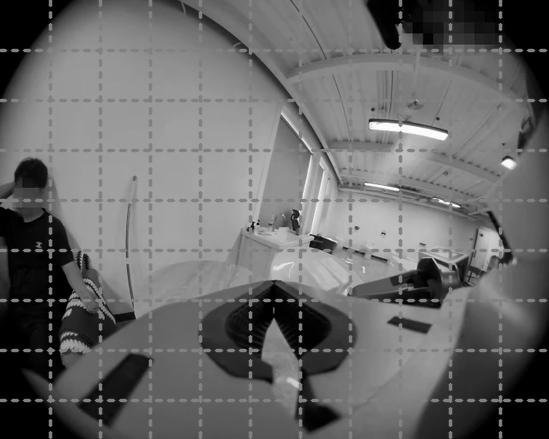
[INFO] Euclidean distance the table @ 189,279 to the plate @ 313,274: 0.6 m
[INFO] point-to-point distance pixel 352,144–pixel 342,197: 2.8 m
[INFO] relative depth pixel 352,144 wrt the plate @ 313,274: 2.2 m
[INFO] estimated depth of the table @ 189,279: 0.5 m
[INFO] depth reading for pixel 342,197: 4.8 m
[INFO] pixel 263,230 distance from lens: 1.6 m
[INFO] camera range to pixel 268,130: 1.4 m
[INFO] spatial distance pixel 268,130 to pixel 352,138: 2.0 m
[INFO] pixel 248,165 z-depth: 1.3 m
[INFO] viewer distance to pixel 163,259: 0.8 m
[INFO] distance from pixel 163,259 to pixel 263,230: 1.1 m
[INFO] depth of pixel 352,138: 2.2 m
